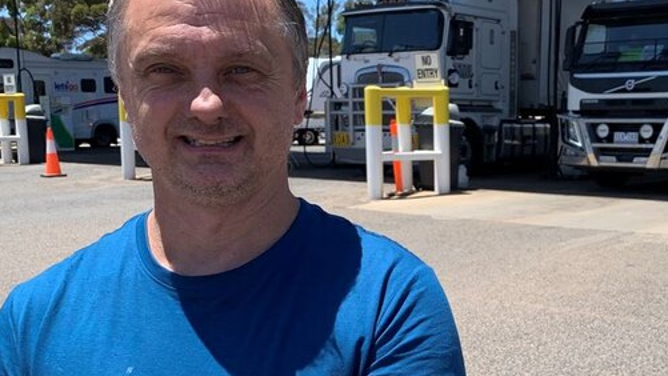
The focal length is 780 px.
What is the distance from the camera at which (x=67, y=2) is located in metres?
50.6

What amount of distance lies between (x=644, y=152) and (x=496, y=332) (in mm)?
7017

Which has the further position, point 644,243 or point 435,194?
point 435,194

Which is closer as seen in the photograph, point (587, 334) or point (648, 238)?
point (587, 334)

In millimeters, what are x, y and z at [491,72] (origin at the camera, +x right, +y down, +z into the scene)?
(2998, -2197, 14604)

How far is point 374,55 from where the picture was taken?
46.5ft

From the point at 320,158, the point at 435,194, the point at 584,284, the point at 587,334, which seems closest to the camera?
the point at 587,334

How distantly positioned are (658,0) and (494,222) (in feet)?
15.8

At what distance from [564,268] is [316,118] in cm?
1752

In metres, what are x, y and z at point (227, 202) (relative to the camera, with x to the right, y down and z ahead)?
(-0.21, 0.03, 1.62)

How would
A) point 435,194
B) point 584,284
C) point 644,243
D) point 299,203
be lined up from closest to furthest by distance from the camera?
point 299,203 → point 584,284 → point 644,243 → point 435,194

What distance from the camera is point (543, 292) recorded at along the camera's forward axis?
562 cm

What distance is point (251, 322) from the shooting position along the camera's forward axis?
4.96 ft

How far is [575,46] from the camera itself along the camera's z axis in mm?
11844

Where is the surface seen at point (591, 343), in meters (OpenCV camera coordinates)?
(1.49, 0.90, 4.46)

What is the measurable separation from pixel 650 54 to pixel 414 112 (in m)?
3.63

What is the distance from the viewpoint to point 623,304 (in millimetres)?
5225

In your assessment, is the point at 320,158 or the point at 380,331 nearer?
the point at 380,331

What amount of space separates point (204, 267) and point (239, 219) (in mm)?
120

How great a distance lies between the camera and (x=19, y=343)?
167 centimetres

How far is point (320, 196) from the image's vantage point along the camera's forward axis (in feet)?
37.9

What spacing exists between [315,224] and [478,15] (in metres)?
13.2

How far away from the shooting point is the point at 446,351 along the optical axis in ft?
4.76
